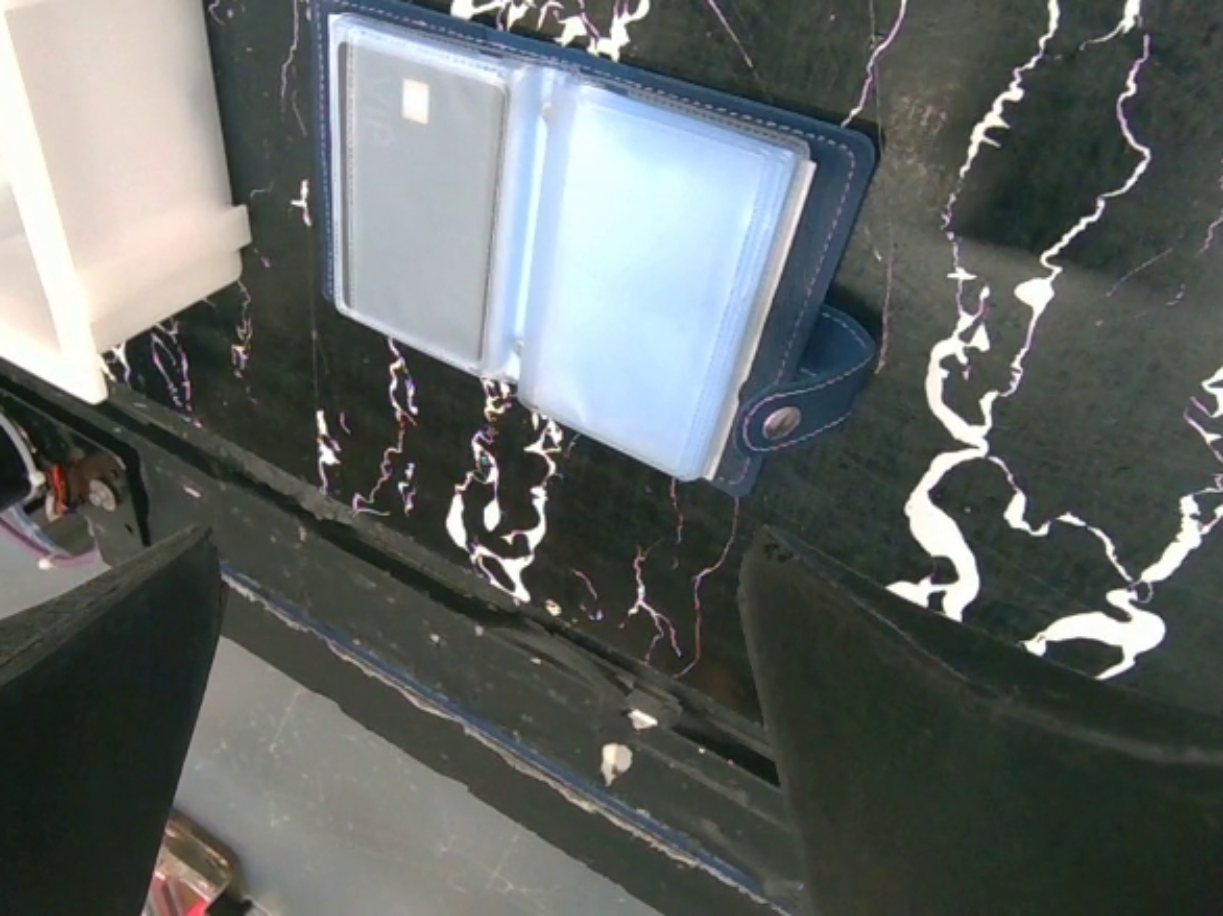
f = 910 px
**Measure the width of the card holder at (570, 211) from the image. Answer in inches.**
3.8 in

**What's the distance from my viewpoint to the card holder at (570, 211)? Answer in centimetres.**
23.0 cm

